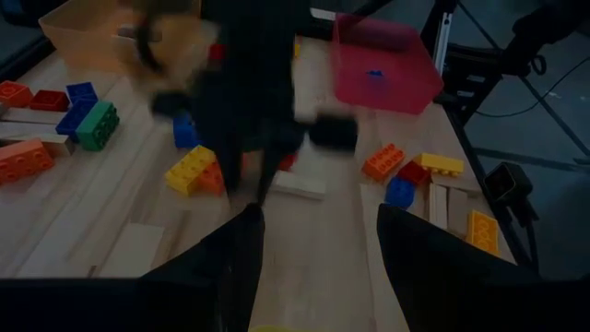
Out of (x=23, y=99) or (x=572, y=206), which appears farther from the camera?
(x=572, y=206)

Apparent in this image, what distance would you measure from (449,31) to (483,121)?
5.650ft

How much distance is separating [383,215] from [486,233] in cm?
34.4

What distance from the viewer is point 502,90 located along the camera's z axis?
2441mm

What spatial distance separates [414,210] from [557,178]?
2018 mm

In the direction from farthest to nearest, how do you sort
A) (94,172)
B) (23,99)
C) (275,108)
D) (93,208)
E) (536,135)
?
1. (536,135)
2. (23,99)
3. (94,172)
4. (93,208)
5. (275,108)

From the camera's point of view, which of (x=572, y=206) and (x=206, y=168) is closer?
(x=206, y=168)

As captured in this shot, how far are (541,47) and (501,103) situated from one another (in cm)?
191.9

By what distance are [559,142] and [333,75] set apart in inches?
90.74

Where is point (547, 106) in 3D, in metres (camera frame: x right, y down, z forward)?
(2.014, -0.502, 2.375)

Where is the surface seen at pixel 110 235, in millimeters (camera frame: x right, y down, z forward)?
(-199, 71, 314)

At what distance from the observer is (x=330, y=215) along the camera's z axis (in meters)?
0.377

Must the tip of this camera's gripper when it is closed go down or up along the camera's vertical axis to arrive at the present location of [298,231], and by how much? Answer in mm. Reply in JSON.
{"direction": "down", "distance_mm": 56}

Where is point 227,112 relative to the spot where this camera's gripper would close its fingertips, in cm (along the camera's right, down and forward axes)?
(-5.7, -5.7, 9.1)

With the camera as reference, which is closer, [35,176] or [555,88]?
[35,176]

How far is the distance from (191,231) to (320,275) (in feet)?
0.493

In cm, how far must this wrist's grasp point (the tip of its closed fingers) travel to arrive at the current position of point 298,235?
24.8

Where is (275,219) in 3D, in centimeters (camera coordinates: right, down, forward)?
(-2.6, 6.0, 36.1)

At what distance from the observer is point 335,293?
31.2cm

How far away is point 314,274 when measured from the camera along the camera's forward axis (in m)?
0.323

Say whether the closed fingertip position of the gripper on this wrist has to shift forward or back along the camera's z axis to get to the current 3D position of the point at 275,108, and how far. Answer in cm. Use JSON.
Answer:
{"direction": "forward", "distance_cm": 13.2}

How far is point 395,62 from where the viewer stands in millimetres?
680

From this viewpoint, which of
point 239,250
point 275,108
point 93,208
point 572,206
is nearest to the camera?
point 239,250

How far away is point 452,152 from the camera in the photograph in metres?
0.502

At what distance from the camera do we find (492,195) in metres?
0.427

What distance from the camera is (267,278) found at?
0.311 metres

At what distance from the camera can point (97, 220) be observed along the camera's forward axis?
322mm
